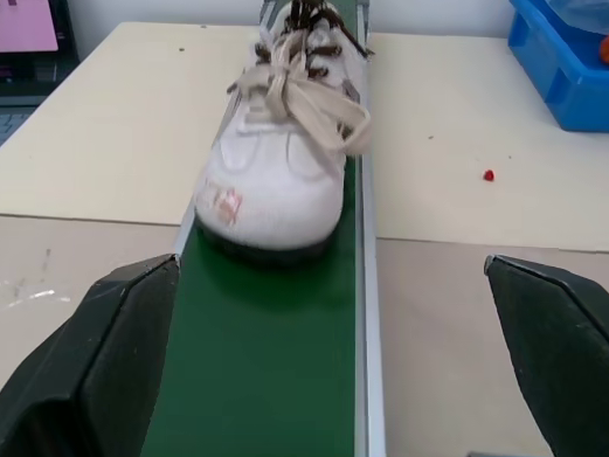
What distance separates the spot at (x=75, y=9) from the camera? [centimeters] about 63.1 centimeters
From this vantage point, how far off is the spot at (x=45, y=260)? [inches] about 11.9 inches
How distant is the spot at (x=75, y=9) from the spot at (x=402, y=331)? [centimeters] about 63.1 centimeters
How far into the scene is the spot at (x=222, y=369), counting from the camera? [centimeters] about 16.7 centimeters
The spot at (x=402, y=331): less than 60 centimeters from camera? yes
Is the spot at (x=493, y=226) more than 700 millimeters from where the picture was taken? no
